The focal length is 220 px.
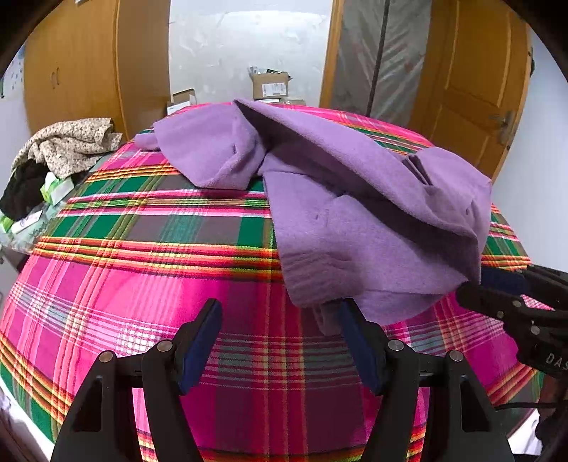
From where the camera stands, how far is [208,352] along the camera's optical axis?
0.289ft

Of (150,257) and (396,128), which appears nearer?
(150,257)

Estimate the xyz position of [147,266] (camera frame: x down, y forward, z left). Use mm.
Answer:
(17, 146, 105)

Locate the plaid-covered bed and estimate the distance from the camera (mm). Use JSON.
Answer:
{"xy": [142, 270], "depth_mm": 143}

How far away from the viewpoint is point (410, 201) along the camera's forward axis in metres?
0.12

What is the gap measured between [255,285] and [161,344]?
8.0 cm

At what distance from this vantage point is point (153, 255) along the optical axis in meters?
0.15

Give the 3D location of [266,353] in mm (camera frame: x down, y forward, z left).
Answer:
(62, 114, 9)

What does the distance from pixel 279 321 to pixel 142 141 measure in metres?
0.35

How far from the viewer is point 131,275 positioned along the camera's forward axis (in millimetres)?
138

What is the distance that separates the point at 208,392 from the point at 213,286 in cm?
7.0

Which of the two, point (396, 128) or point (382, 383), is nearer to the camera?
point (382, 383)

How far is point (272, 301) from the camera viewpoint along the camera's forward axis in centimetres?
13.8

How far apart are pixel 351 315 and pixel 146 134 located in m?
0.40

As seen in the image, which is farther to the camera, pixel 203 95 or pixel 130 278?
pixel 203 95

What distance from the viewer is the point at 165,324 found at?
11.7 cm

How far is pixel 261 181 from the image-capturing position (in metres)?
0.23

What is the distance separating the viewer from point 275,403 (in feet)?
0.31

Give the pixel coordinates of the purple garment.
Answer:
[355, 213]
